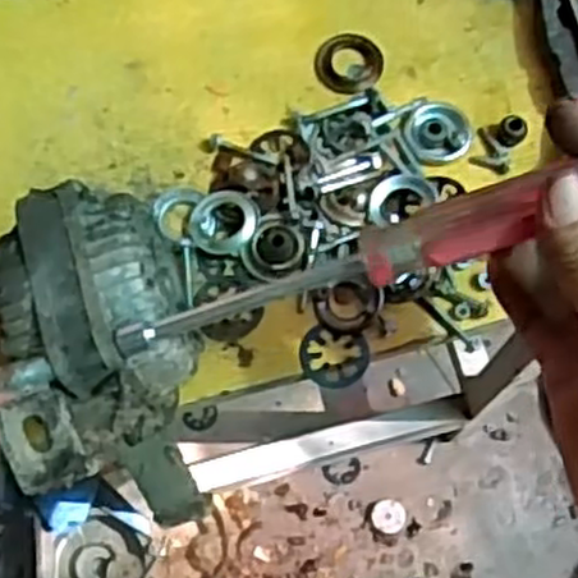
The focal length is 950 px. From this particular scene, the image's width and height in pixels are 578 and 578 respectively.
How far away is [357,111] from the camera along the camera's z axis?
1.575ft

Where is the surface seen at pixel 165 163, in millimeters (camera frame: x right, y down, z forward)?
(-60, -61, 471)

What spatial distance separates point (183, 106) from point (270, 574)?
1.562 ft

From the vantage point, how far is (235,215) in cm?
45.6

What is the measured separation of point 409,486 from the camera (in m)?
0.854

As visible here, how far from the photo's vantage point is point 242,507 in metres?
0.837

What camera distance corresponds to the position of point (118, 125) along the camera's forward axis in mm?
477

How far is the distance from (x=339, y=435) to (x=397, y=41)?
366 mm

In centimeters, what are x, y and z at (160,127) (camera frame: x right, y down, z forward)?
(-6.3, -7.9, 47.8)

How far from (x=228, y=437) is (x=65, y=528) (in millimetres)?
197

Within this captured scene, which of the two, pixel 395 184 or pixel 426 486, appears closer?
pixel 395 184

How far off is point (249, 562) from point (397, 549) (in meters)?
0.131

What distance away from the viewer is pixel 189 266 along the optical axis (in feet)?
1.481

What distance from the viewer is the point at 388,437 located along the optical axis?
77.3cm

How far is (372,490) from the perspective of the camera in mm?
849

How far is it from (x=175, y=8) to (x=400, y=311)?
0.643ft

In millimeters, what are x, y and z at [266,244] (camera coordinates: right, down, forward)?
(-11, -21, 454)

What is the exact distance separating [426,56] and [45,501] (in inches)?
16.78

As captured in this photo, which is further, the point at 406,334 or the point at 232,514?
the point at 232,514

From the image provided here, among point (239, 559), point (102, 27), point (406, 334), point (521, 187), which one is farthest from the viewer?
point (239, 559)

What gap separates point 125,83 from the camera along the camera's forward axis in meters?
0.486

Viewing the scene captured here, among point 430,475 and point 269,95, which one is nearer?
point 269,95

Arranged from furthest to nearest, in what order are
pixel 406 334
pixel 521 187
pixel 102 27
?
pixel 102 27, pixel 406 334, pixel 521 187
